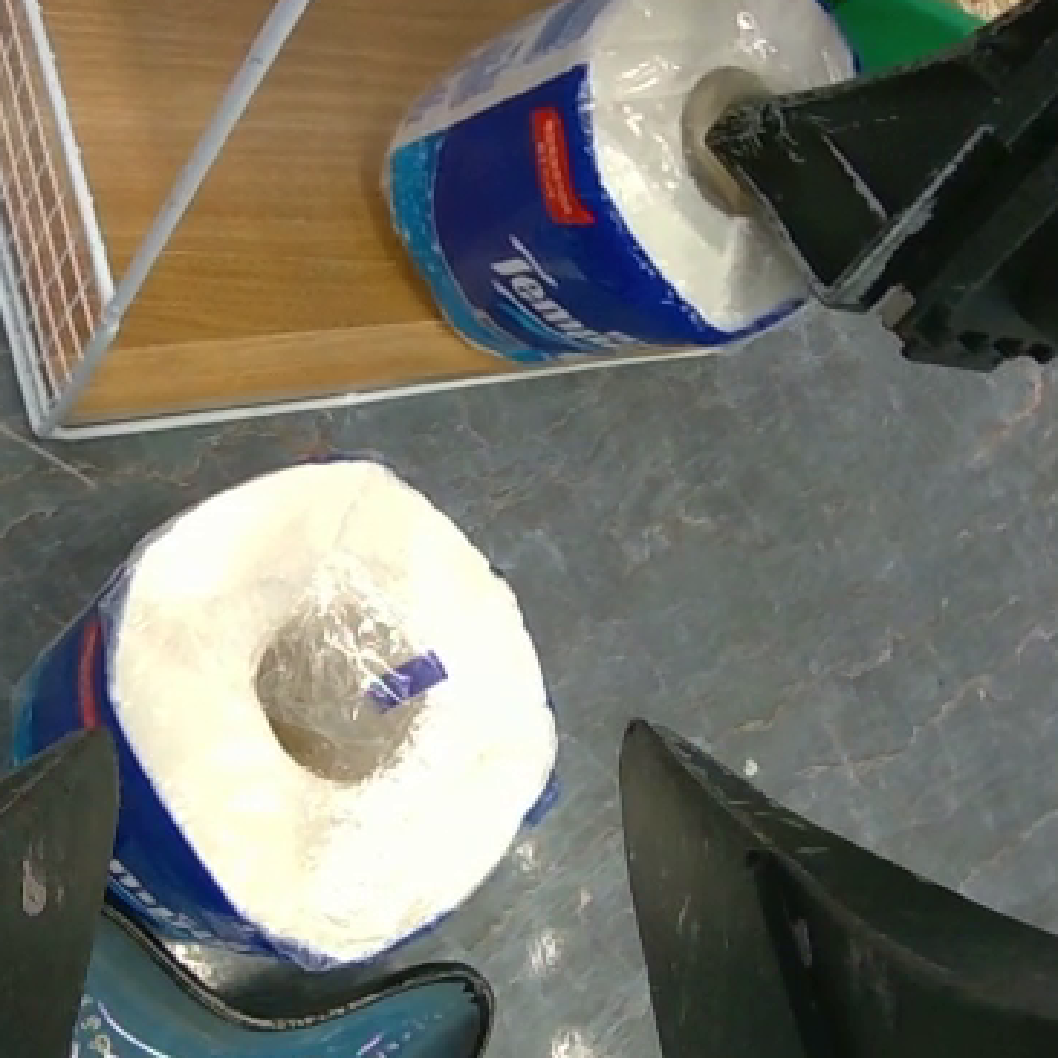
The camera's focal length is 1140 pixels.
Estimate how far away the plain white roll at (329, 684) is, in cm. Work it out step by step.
Real span ≈ 10.2 cm
Edges: (215, 501), (463, 898)
Apparent span = √((463 − 215)² + (898 − 501)²) = 468 px
Distance = focal length × real span / apparent span = 1140 × 10.2 / 468 = 24.8 cm
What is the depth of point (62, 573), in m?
0.339
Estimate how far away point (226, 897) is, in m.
0.225
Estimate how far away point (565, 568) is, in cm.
42.8
